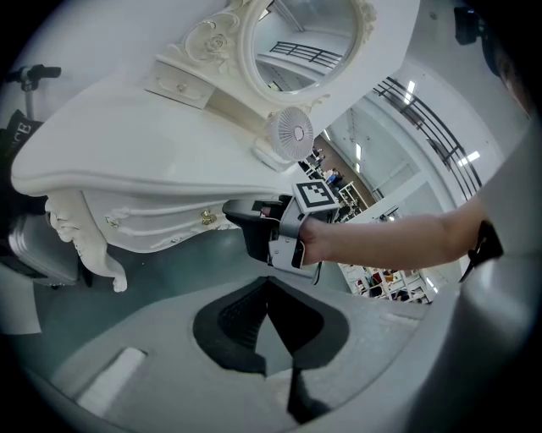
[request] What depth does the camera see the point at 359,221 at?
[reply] 2088 millimeters
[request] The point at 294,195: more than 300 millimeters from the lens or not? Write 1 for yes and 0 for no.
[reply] 0
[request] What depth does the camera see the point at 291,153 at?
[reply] 316 millimeters
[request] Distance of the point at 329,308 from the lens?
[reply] 58 millimeters
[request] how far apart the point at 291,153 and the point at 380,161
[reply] 4262 millimeters
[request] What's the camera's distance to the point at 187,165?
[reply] 152 millimeters
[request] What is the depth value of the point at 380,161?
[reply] 2848 millimeters
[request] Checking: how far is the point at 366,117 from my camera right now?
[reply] 2156 millimeters
